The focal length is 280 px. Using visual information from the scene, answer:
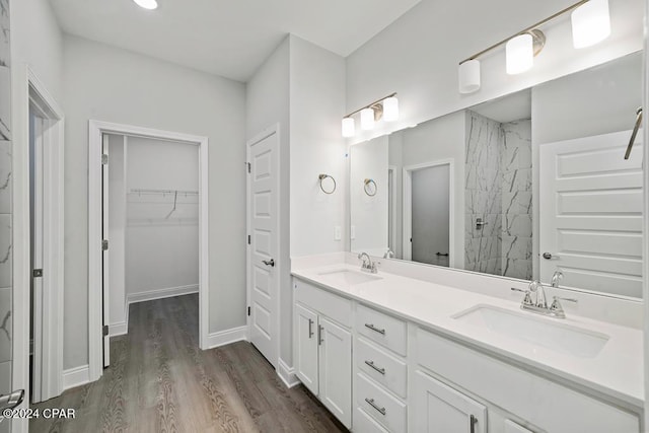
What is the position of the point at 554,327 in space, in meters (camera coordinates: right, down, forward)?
(0.93, 0.45, 1.14)

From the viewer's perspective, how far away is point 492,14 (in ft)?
5.03

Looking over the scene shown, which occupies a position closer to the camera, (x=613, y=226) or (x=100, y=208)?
(x=613, y=226)

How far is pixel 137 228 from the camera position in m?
4.30

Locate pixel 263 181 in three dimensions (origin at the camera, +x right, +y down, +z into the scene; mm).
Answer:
(-567, -328, 2596)

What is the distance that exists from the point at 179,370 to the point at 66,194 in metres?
1.69

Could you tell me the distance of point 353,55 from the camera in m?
2.48

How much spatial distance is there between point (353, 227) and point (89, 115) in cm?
234

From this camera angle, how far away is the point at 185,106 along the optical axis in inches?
106

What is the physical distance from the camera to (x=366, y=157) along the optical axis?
237 cm

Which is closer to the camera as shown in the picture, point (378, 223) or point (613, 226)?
point (613, 226)

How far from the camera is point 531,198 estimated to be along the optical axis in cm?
139

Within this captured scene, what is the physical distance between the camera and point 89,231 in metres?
2.25

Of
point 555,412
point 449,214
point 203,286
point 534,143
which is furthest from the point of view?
point 203,286

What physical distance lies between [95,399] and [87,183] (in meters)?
1.62

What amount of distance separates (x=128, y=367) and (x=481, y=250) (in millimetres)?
2936

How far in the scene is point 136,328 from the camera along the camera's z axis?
3260mm

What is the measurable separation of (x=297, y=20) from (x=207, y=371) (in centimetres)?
289

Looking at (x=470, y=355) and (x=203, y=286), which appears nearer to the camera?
(x=470, y=355)

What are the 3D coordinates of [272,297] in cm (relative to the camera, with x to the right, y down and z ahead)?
(-46, 71, 245)

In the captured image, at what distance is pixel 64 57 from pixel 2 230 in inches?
72.6

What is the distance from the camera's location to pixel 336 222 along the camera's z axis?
8.08ft

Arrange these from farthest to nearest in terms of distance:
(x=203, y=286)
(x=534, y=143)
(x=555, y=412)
(x=203, y=286), (x=534, y=143), (x=555, y=412)
